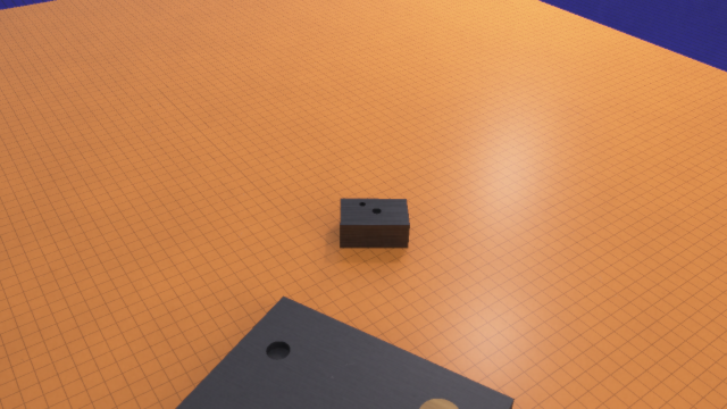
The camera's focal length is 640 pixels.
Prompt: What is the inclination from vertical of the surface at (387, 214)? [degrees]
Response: About 90°

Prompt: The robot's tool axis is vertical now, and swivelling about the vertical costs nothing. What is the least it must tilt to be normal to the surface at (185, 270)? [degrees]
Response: About 0°

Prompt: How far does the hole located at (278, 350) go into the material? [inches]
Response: About 0.3 inches

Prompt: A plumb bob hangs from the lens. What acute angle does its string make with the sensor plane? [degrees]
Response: About 36°

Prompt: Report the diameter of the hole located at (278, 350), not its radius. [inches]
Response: About 0.7 inches

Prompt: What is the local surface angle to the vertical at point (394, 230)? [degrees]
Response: About 3°

